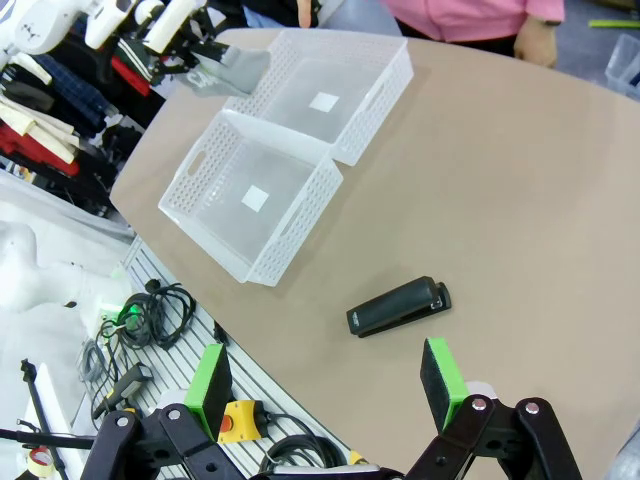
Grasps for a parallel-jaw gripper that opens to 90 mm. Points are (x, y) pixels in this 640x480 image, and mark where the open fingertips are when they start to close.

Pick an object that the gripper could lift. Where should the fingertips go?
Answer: [[388, 278], [405, 341]]

